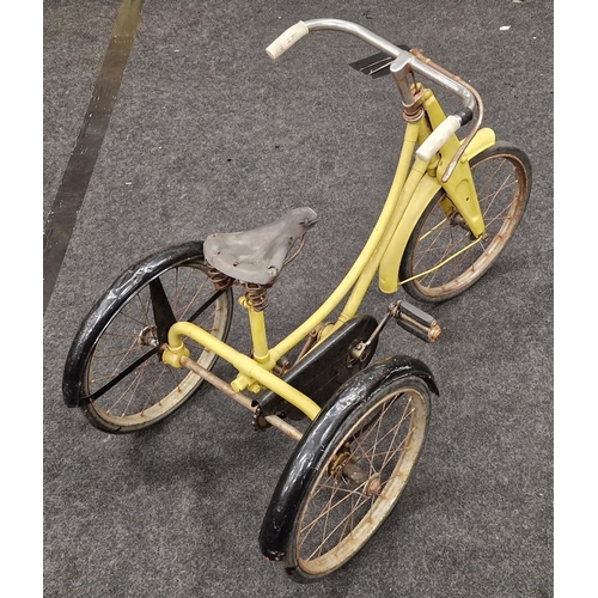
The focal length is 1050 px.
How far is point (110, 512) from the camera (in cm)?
181.3
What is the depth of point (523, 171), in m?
1.963
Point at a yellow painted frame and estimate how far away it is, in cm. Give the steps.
Pixel: (364, 267)
Edge pixels: (232, 382), (488, 128)
Apparent size = sqrt((488 - 232)^2 + (382 - 128)^2) = 361 px
True size ≈ 59.5 cm
Distance from the camera = focal length * true size / apparent size = 1050 * 59.5 / 361 = 173.1 cm
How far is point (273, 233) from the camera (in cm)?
158.9
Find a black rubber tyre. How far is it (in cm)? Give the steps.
Pixel: (348, 470)
Edge pixels: (286, 573), (415, 360)
Apparent size = sqrt((415 - 286)^2 + (573 - 360)^2) = 249 px
True size ≈ 39.7 cm
Distance from the camera = focal length * true size / apparent size = 1050 * 39.7 / 249 = 167.4 cm
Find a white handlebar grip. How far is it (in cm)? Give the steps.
Pixel: (438, 138)
Edge pixels: (419, 158), (457, 117)
Apparent size = sqrt((457 - 419)^2 + (158 - 117)^2) = 56 px
True size ≈ 8.0 cm
Distance from the camera = focal length * true size / apparent size = 1050 * 8.0 / 56 = 150.0 cm
